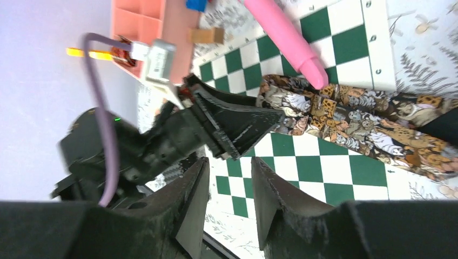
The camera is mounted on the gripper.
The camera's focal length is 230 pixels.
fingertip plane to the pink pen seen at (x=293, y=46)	0.187m.
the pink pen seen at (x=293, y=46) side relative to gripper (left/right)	Right.
